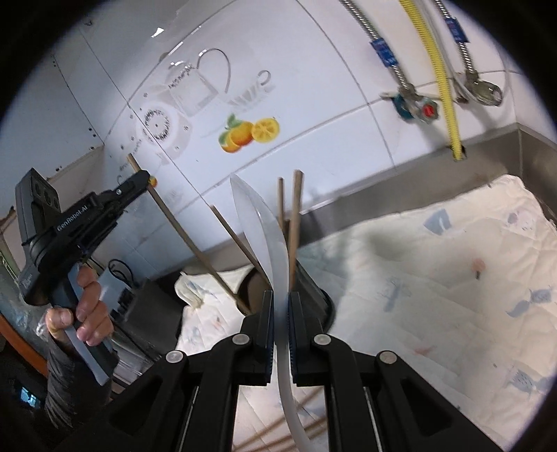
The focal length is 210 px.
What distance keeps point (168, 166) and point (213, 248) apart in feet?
0.666

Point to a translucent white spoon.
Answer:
(259, 229)

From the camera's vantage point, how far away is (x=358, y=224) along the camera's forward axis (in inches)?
13.44

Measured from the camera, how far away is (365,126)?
10.38 inches

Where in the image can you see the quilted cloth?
[434,278]

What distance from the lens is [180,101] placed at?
10.42 inches

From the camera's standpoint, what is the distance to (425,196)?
288 mm

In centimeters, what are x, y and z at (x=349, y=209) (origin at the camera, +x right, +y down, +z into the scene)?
(11.2, -4.9, 32.8)

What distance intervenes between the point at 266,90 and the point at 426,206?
310 millimetres

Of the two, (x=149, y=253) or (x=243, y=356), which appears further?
(x=149, y=253)

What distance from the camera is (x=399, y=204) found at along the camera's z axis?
30.6cm

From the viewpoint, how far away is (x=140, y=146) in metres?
0.320

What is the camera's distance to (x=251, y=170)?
0.338 m

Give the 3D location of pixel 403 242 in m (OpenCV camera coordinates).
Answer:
(0.198, 0.004, 0.302)

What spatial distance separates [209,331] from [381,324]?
35.8 centimetres

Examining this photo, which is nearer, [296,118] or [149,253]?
[296,118]

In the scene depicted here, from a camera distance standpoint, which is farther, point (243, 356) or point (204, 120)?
point (204, 120)

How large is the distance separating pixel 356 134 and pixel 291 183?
133mm

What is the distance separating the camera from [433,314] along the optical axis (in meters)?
0.208
